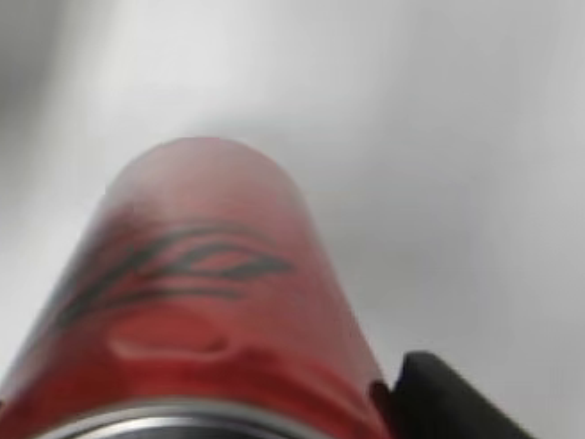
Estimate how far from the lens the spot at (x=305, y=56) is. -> Approximately 273 millimeters
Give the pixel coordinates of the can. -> (x=191, y=336)
